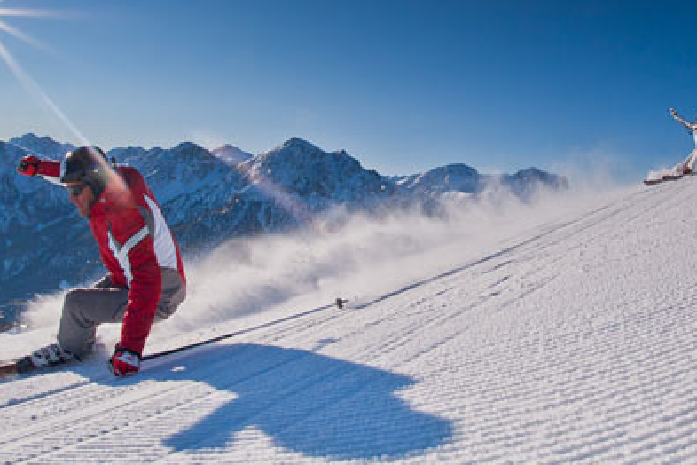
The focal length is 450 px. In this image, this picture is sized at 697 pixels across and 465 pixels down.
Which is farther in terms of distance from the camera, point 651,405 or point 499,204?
point 499,204

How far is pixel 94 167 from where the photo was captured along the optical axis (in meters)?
3.76

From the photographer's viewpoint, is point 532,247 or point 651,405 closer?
point 651,405

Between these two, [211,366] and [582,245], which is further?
[582,245]

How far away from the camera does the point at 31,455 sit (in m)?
2.14

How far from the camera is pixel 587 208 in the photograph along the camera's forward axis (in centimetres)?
1006

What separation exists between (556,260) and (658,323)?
8.79ft

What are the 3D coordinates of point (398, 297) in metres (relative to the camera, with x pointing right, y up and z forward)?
(0.56, -0.72, 5.13)

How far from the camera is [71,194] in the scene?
13.3 feet

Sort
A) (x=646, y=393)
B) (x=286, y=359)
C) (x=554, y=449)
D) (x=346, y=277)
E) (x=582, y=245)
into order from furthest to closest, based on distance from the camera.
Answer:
1. (x=346, y=277)
2. (x=582, y=245)
3. (x=286, y=359)
4. (x=646, y=393)
5. (x=554, y=449)

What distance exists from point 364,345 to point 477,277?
2370 mm

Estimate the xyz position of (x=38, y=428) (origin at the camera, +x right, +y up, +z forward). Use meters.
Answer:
(-1.66, -1.05, 2.49)

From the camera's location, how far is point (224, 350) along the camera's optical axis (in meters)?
3.97

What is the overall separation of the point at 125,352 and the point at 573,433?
2961 mm

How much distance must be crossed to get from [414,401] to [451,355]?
0.73 m

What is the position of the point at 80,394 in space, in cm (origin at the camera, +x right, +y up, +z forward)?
(-176, -106, 305)

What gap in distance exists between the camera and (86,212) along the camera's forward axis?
400 centimetres

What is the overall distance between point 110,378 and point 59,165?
6.55ft

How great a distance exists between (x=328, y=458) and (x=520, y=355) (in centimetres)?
132

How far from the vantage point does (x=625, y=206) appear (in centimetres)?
860

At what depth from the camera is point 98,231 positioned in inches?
157

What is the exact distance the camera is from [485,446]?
1691 millimetres

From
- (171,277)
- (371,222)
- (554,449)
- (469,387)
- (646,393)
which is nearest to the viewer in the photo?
(554,449)
